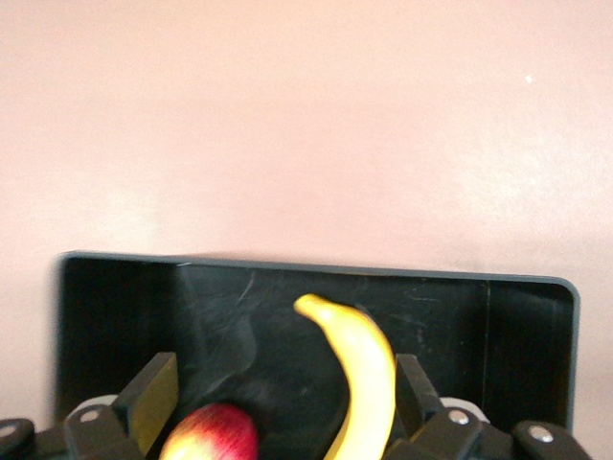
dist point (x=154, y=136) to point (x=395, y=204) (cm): 22.1
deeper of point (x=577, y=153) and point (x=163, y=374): point (x=577, y=153)
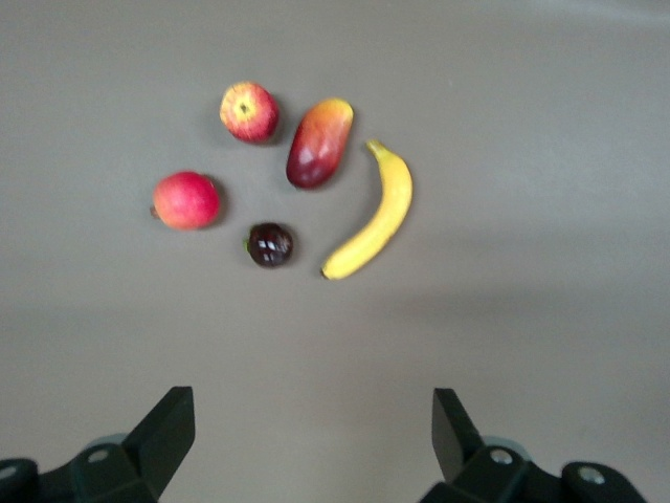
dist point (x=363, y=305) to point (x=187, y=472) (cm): 37.0
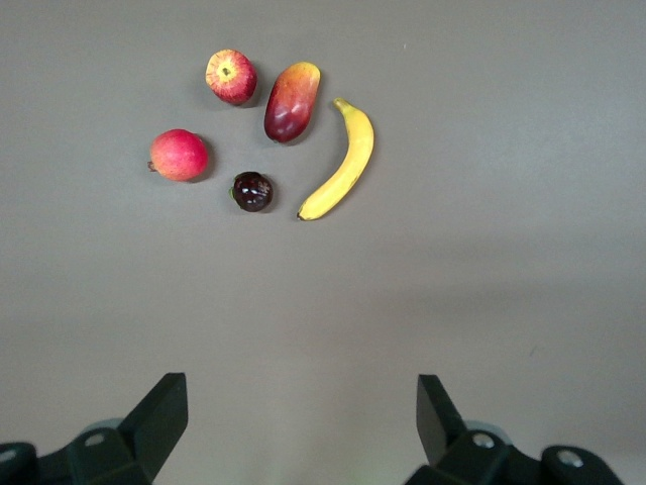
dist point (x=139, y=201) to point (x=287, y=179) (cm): 24.1
